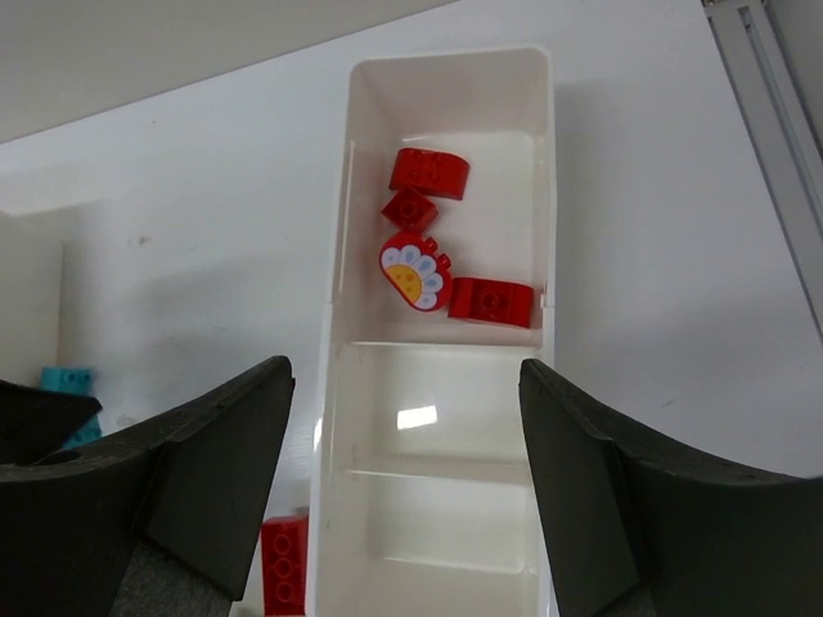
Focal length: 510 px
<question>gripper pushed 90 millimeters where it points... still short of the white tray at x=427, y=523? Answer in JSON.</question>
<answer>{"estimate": false}</answer>
